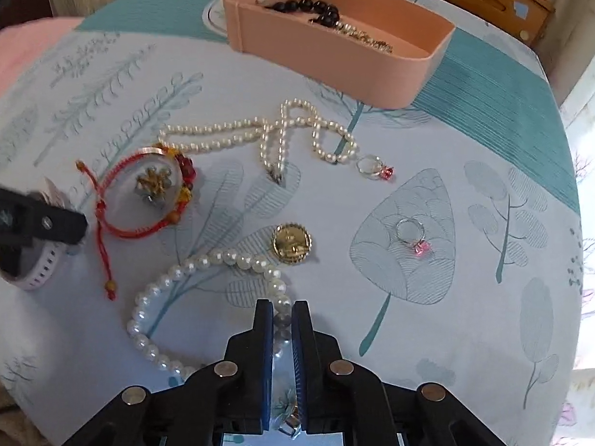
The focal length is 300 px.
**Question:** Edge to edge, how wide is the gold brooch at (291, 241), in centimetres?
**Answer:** 2.3

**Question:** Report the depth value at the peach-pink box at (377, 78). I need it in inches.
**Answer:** 7.8

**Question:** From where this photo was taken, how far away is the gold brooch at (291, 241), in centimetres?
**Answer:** 18.0

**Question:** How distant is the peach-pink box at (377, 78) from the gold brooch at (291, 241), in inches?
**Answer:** 5.6

